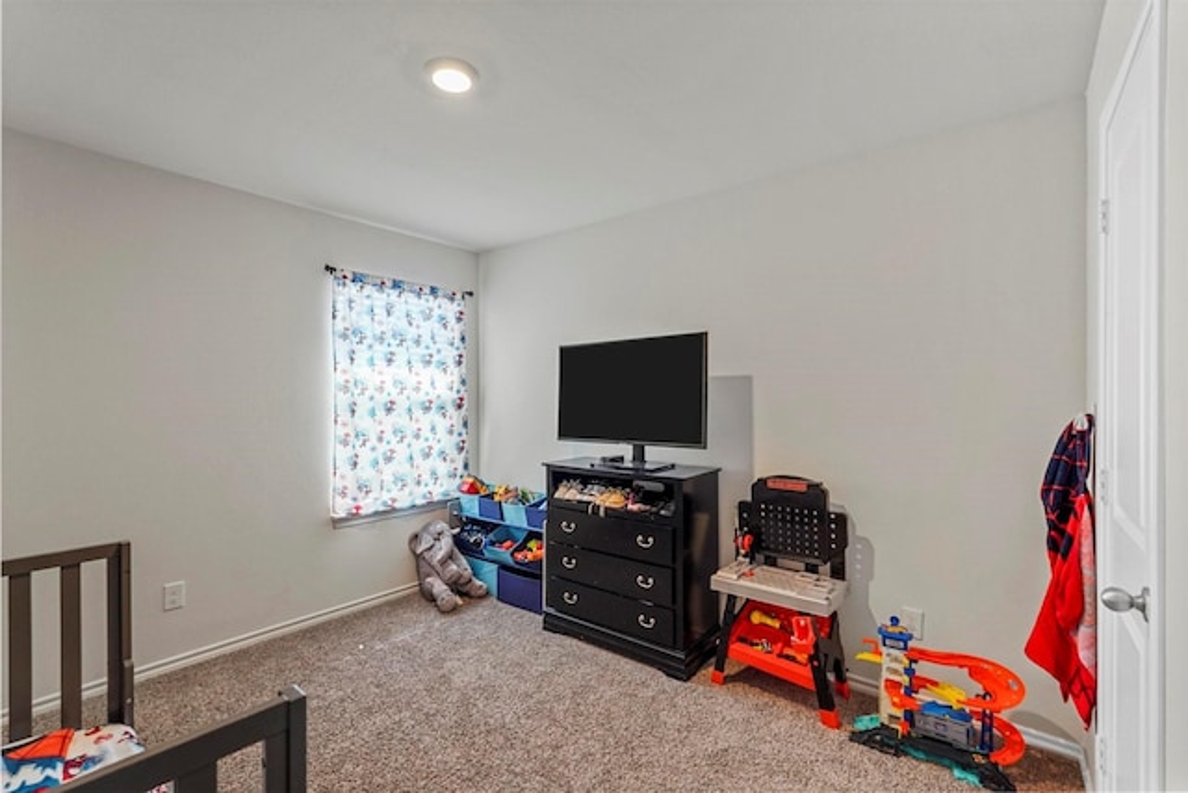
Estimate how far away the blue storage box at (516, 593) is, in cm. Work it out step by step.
Opposite edges: (499, 567), (540, 613)
True span: about 38.3 cm
Span in pixels = sqrt((540 - 499)^2 + (613 - 567)^2) = 62 px
Focal length: about 560 px
Distance from the camera = focal length * true span / span in pixels = 560 * 38.3 / 62 = 345.9 cm
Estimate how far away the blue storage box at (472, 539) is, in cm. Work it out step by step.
Opposite edges: (452, 534), (486, 542)
True span: about 24.0 cm
Span in pixels = sqrt((486 - 452)^2 + (542 - 534)^2) = 35 px
Distance from the camera = focal length * true span / span in pixels = 560 * 24.0 / 35 = 384.0 cm
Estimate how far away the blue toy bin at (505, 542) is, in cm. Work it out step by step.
Opposite edges: (510, 526), (498, 563)
True span: about 26.1 cm
Span in pixels = sqrt((510 - 498)^2 + (563 - 526)^2) = 39 px
Distance from the camera = focal length * true span / span in pixels = 560 * 26.1 / 39 = 374.8 cm
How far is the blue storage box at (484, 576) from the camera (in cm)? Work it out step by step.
Opposite edges: (466, 556), (496, 595)
True span: about 32.6 cm
Span in pixels = sqrt((496 - 466)^2 + (595 - 556)^2) = 49 px
Distance from the camera = focal length * true span / span in pixels = 560 * 32.6 / 49 = 372.6 cm
